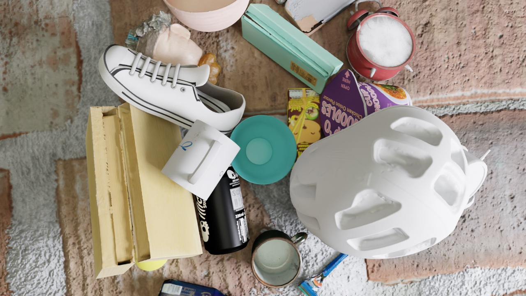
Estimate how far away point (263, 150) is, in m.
0.657
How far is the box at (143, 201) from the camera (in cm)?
60.5
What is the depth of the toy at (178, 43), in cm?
66.7
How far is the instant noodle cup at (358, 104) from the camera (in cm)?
65.0
